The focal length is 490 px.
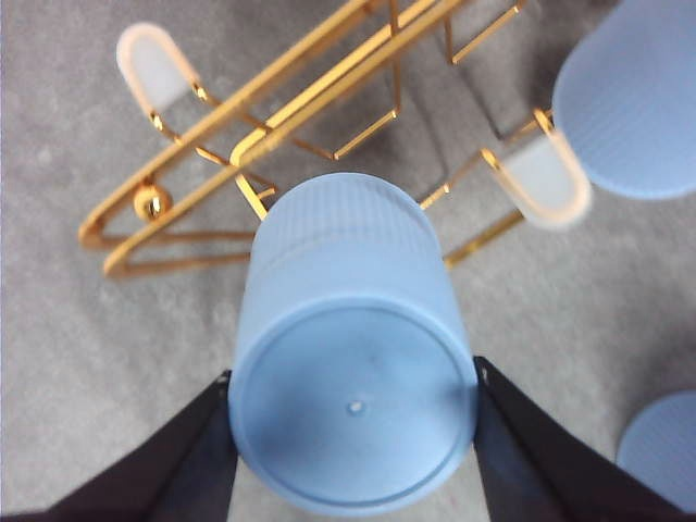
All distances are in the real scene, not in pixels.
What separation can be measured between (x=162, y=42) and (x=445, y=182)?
0.172 metres

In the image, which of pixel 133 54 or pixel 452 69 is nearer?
pixel 133 54

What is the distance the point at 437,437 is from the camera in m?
0.111

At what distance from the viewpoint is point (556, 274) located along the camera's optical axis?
10.94 inches

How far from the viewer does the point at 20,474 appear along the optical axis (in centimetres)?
34.5

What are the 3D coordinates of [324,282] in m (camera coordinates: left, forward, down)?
(0.007, 0.104, 0.004)

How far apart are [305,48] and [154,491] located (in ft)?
0.569

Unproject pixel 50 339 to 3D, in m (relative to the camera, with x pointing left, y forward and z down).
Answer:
(0.204, 0.332, 0.052)

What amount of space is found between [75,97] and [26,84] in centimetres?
3.7

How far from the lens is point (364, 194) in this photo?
0.139 meters

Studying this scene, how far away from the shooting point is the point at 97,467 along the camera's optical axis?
0.334m

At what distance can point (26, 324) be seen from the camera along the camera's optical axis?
1.095 ft

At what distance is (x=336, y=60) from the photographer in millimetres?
288

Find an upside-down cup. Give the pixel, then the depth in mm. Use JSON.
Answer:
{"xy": [353, 397], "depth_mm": 108}

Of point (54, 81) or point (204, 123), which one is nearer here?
point (204, 123)

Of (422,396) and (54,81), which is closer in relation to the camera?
(422,396)

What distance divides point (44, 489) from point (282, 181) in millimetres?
273

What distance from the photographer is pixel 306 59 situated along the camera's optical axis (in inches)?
8.17
